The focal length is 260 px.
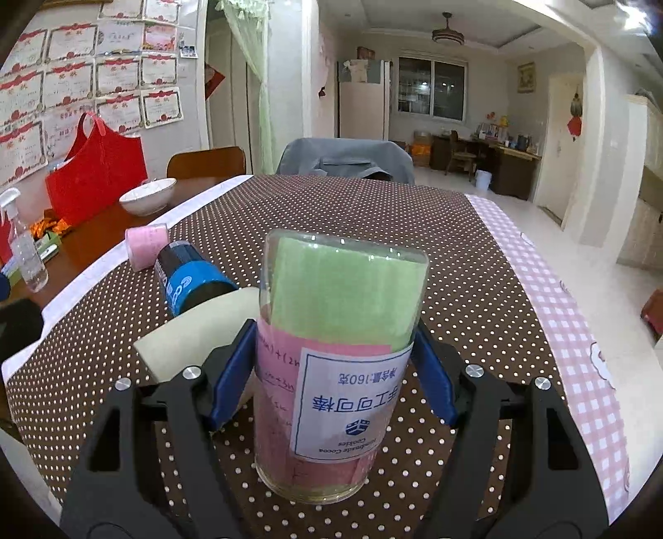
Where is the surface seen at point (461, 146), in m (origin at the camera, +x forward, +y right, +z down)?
(3.451, 2.064, -1.791)

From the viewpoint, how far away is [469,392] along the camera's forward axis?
0.215ft

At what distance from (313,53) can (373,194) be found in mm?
2080

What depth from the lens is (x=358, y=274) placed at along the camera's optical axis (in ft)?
0.25

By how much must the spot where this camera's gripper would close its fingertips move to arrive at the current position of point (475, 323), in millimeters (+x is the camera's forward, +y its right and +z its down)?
(83, 136, 26)

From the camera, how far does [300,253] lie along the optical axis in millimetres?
78

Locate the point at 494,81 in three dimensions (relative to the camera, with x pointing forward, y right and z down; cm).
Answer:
(286.5, 272.2, -295.1)

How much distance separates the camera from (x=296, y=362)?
0.08 metres

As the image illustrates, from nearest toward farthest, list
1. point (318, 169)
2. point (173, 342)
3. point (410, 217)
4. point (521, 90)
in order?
point (173, 342)
point (410, 217)
point (318, 169)
point (521, 90)

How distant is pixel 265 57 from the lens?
1.62 m

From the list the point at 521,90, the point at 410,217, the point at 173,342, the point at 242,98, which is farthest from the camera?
the point at 521,90

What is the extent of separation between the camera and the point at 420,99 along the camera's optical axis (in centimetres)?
340.5

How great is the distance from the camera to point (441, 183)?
309.0 centimetres

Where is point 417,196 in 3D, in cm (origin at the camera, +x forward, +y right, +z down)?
(52.0, 18.3, -13.3)

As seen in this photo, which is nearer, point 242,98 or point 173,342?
point 173,342

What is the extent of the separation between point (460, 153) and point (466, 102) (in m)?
1.00

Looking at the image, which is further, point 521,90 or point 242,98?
point 521,90

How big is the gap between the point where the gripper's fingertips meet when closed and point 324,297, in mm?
59

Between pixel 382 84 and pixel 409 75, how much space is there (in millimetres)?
940

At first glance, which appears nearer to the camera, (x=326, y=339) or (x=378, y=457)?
(x=326, y=339)

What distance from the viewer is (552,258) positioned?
1604 mm

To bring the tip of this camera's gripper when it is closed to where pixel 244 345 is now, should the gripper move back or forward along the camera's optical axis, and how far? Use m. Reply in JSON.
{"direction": "back", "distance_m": 0.038}

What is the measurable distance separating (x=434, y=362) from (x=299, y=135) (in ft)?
7.39

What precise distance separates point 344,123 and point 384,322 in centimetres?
365.5

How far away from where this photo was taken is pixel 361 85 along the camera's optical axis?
9.418ft

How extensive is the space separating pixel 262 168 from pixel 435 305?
2.24 metres

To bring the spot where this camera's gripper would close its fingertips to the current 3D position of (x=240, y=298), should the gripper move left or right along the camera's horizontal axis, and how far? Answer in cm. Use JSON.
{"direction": "left", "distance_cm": 6.3}
